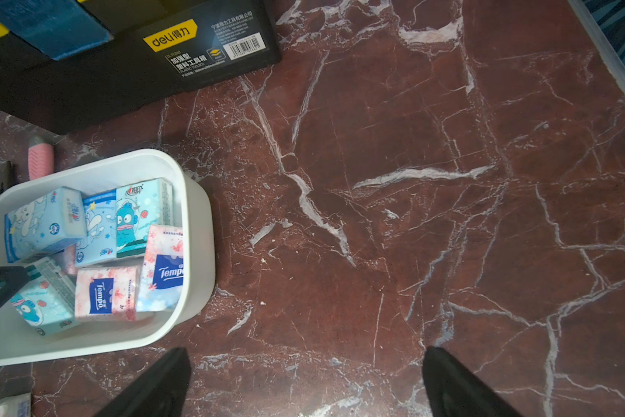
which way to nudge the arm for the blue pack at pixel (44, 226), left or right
left
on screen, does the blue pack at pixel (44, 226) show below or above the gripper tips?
above
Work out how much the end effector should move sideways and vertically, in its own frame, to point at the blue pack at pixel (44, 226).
26.7 cm to the left and 3.2 cm down
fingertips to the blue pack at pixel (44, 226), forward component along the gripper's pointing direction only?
around 15.7 cm
